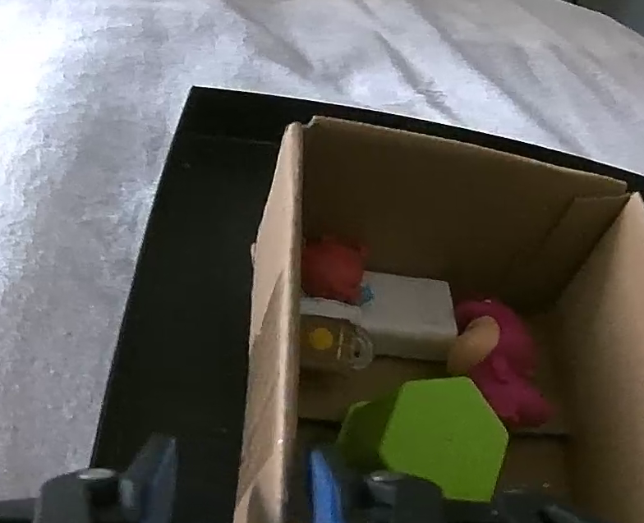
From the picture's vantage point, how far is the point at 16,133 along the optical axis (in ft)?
1.122

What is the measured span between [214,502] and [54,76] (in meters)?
0.319

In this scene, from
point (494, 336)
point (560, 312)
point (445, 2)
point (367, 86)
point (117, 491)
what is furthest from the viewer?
point (445, 2)

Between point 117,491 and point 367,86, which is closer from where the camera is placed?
point 117,491

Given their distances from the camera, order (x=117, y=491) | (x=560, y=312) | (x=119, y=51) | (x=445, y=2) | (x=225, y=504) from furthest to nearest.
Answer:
(x=445, y=2)
(x=119, y=51)
(x=560, y=312)
(x=225, y=504)
(x=117, y=491)

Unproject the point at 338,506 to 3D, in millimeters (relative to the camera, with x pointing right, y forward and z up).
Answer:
(3, 98, -41)

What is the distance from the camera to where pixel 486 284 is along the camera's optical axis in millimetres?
296

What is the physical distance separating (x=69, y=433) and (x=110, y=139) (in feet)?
0.637

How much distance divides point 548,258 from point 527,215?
0.031 meters

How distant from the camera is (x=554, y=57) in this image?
0.574m

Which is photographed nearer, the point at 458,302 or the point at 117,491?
the point at 117,491

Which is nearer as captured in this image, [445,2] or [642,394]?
[642,394]

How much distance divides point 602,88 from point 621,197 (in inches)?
14.61

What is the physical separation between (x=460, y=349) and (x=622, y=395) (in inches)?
3.02

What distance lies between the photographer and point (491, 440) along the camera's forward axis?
0.678 ft

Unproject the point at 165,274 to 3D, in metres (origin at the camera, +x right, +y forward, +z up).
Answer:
(-0.074, 0.285, -0.006)

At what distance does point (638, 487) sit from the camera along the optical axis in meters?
0.212

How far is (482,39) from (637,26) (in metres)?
1.187

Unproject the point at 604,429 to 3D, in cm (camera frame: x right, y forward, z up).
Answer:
(12.8, 24.6, -7.2)

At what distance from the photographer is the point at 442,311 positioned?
0.908ft

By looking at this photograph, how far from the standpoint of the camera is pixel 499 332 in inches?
10.25

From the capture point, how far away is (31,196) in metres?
0.307

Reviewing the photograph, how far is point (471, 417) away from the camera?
209 mm
